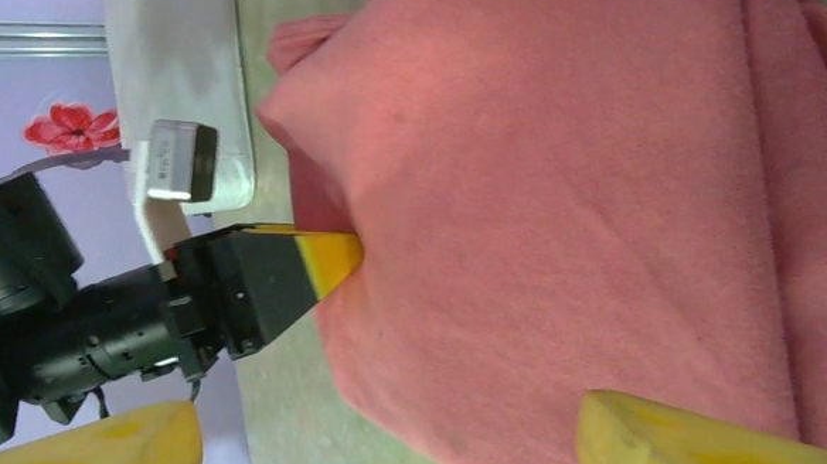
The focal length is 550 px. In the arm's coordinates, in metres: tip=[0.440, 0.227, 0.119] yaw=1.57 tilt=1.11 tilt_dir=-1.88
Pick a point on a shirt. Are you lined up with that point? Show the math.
Shirt: at (558, 149)
Going straight down, the gripper lands at: (702, 324)
Gap right in the image ~ -0.044 m
Gap up in the image ~ 0.040 m
Image right, in the arm's axes = (cos(yaw), sin(yaw)) = (cos(1.57), sin(1.57)) = (0.001, 1.000)
Image up, in the arm's axes = (-sin(yaw), cos(yaw)) = (-1.000, 0.001)
Move = gap right * image right + gap up * image up = -0.044 * (0.001, 1.000) + 0.040 * (-1.000, 0.001) = (-0.040, -0.044) m
Target = tip + move = (0.440, 0.227) + (-0.040, -0.044) = (0.400, 0.183) m
Length of the move = sqrt((-0.040)**2 + (-0.044)**2) = 0.059 m
Lined up (within 0.02 m)? 0.059 >= 0.02, so no
